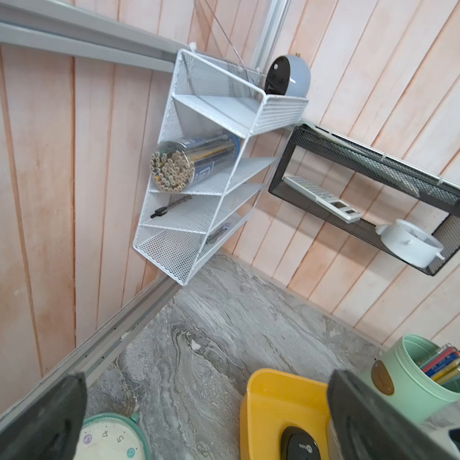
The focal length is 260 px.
Right or left: which way to slide the gripper toward the clock seen at 110,438?
Left.
20 cm forward along the gripper axis — would that still leave it short of the clock seen at 110,438?
No.
